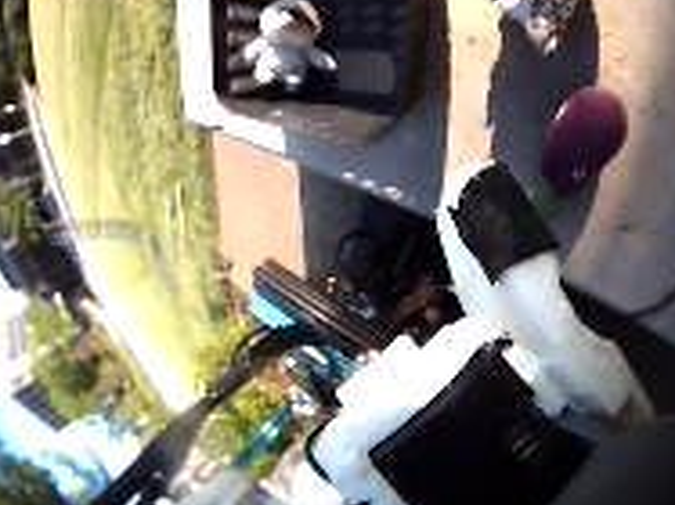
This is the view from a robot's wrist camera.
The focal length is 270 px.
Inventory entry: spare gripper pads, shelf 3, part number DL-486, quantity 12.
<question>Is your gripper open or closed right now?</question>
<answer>The gripper looks open.</answer>
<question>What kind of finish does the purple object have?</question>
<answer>Smooth and glossy</answer>
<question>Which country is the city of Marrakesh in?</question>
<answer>Marrakesh is in Morocco.</answer>
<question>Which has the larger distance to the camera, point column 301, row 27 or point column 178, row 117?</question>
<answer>Point column 178, row 117</answer>
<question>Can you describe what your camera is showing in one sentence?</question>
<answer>A white and black gripper is over a sunlit surface with a shiny purple rounded object and a small white figure on a dark panel, with grass and greenery outside to the left.</answer>
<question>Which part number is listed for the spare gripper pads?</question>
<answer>The part number listed is DL-486.</answer>
